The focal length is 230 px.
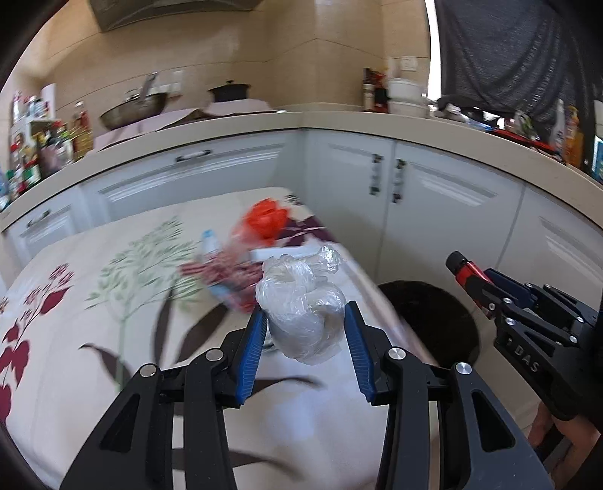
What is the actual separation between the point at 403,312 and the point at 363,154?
1.474 feet

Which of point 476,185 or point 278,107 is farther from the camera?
point 278,107

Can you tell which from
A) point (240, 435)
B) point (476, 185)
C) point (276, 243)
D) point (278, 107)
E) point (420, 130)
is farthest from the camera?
point (278, 107)

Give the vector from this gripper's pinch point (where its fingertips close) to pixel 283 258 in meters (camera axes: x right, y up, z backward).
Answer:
(-0.012, 0.032, -0.005)

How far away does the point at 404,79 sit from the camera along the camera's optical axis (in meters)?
0.71

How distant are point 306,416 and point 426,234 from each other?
0.54 meters

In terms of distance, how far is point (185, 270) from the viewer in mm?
194

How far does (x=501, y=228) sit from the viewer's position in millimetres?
353

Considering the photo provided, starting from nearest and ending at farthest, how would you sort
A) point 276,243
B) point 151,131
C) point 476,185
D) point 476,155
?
point 276,243, point 476,155, point 476,185, point 151,131

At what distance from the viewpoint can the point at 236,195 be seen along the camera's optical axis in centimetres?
47.8

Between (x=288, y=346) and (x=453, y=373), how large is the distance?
8.5cm

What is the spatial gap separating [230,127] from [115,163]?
1.240 feet

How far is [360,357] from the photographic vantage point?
3.42 inches

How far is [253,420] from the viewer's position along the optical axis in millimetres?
121

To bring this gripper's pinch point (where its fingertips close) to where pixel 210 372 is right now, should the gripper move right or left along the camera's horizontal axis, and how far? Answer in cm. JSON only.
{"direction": "left", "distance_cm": 3.2}

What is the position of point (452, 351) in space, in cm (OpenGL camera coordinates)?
(31.9, -21.3, -39.3)

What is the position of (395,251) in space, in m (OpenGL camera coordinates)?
(0.268, 0.005, -0.649)

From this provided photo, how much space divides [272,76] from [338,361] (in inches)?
53.95

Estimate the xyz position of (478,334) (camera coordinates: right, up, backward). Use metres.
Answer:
(0.342, -0.161, -0.339)

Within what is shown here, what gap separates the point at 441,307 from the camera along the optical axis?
1.516ft

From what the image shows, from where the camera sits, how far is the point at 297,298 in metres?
0.12

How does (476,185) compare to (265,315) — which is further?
(476,185)

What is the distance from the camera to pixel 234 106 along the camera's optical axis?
73.3 cm

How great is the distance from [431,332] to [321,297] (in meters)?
0.49

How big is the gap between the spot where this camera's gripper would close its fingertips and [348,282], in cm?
11.7

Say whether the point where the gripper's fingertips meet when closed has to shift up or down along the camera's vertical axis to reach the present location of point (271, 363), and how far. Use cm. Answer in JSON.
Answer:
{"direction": "down", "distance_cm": 4.9}

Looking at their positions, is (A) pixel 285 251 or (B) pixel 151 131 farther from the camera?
(B) pixel 151 131
